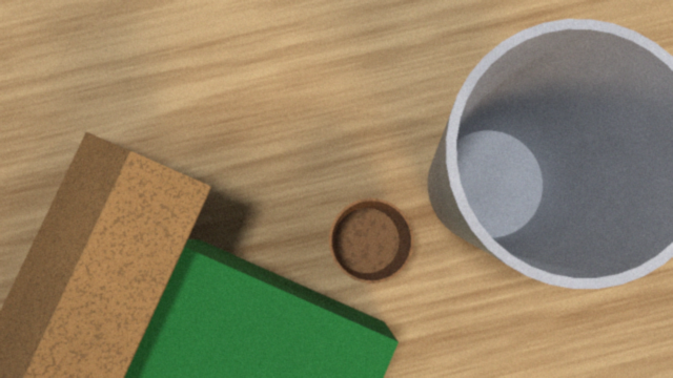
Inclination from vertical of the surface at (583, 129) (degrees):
6 deg
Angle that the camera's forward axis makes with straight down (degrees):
5 deg
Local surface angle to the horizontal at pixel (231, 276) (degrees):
1 deg
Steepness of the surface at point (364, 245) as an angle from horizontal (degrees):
0 deg
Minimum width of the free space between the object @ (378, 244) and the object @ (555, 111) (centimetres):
1.3 cm
